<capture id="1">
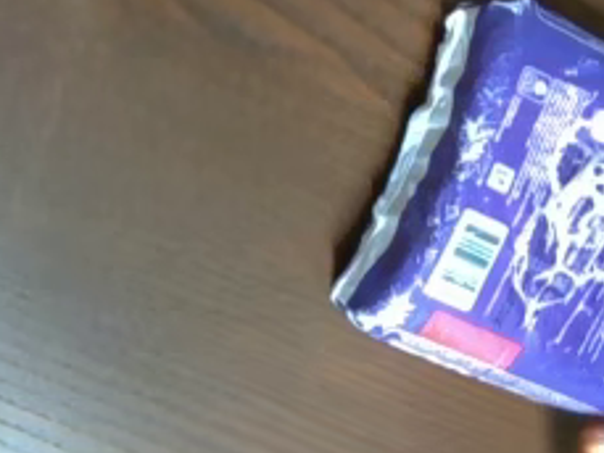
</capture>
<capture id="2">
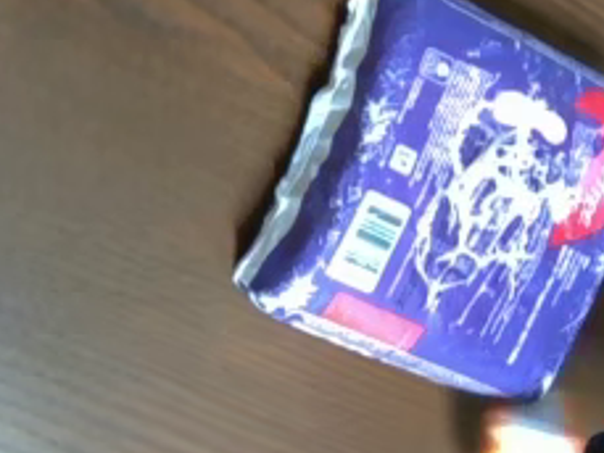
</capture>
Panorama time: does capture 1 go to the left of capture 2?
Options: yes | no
yes
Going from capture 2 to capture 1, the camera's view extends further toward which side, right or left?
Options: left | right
left
